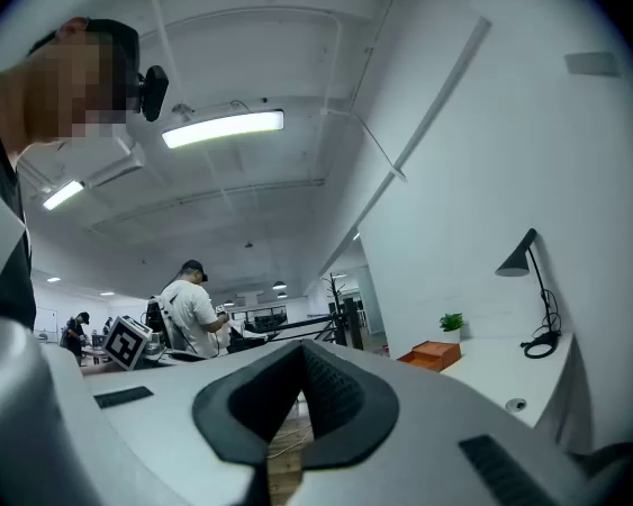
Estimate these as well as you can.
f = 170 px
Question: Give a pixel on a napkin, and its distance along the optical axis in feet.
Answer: I can't spot any napkin.

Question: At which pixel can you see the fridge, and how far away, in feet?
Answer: I don't see any fridge in this image.

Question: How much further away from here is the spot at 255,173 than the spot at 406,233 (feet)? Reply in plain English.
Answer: 4 ft farther.

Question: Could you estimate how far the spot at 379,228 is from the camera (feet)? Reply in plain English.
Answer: 6 ft or so.

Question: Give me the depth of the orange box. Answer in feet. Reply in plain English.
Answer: About 2 ft.

